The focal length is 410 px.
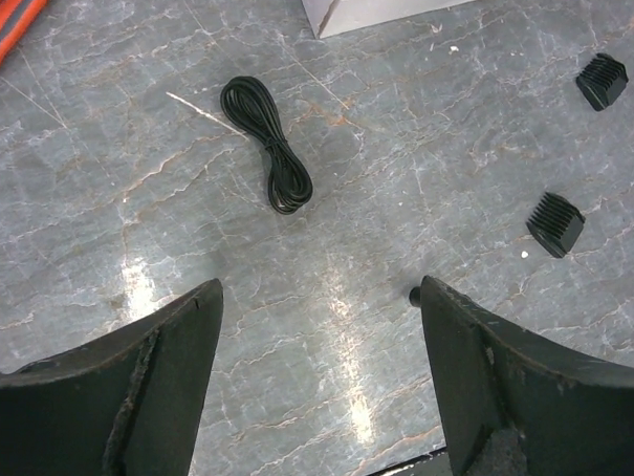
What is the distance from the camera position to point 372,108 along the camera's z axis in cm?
35.2

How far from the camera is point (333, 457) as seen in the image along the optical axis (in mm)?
334

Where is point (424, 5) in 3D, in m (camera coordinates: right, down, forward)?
(0.094, -0.203, 0.354)

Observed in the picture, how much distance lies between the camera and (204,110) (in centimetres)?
31.8

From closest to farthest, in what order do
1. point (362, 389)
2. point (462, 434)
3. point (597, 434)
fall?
1. point (597, 434)
2. point (462, 434)
3. point (362, 389)

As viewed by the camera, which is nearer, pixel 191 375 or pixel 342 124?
pixel 191 375

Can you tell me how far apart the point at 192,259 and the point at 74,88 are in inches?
5.84

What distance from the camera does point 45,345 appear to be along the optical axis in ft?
0.942

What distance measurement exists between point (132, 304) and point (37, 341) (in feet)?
0.214

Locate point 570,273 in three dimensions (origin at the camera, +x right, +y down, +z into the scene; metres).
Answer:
(0.251, 0.035, 0.398)

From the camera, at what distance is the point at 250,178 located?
0.325 meters

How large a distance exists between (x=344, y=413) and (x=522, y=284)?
205 mm

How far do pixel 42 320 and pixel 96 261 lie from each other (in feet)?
0.174

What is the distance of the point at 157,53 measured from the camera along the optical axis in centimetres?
31.1

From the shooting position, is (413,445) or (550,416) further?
(413,445)

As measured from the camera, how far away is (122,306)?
0.300 meters

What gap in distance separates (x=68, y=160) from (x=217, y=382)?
0.194 m

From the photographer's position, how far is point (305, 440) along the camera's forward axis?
0.329 m

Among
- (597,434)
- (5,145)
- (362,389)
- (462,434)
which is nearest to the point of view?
(597,434)

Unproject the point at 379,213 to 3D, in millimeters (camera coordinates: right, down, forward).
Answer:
(54, -21, 351)

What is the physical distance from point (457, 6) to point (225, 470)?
17.54 inches

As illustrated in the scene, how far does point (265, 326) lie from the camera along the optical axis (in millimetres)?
324

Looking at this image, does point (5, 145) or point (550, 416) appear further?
point (5, 145)
